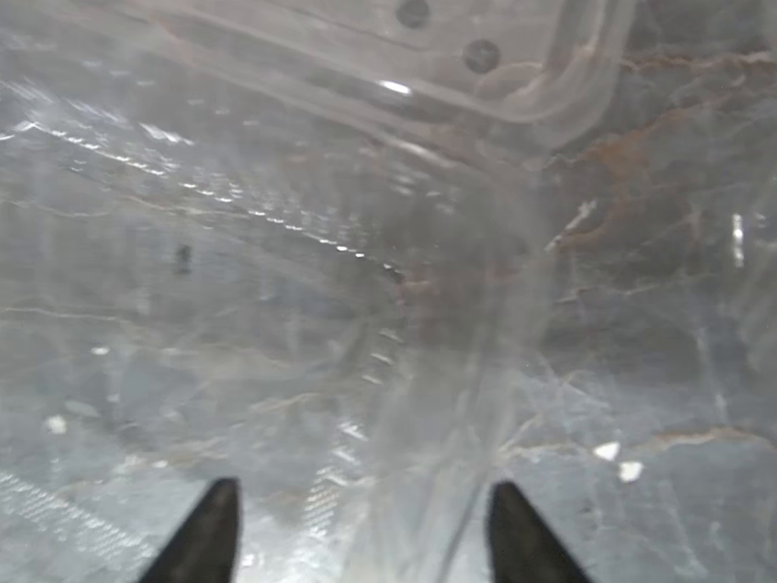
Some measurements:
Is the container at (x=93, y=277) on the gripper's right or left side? left
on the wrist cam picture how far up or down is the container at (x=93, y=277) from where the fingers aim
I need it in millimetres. 15 millimetres up
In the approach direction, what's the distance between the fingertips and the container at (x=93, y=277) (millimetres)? approx. 56 millimetres
